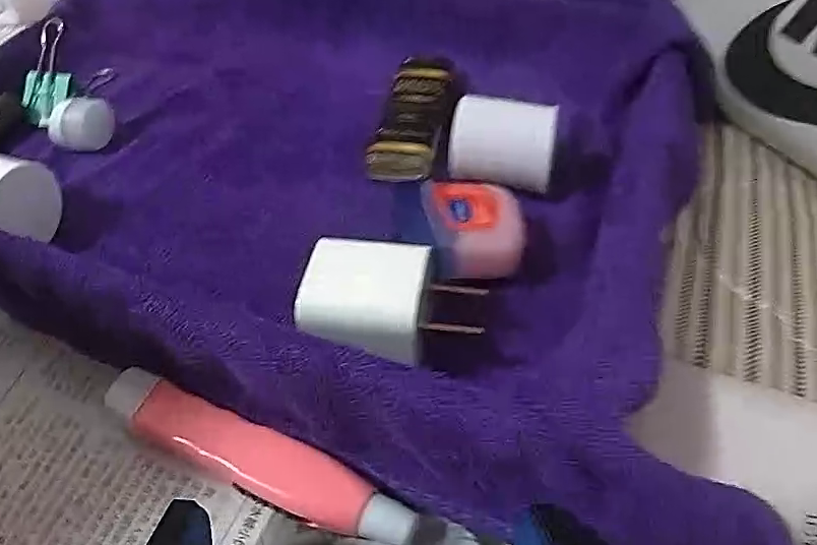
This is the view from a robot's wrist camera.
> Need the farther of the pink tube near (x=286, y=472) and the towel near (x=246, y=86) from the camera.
The towel lies farther out.
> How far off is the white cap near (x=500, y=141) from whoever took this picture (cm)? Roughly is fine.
Close to 18 cm.
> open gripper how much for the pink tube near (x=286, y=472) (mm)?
Roughly 16 mm.
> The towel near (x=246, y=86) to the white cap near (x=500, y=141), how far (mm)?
Best guess: 136 mm.
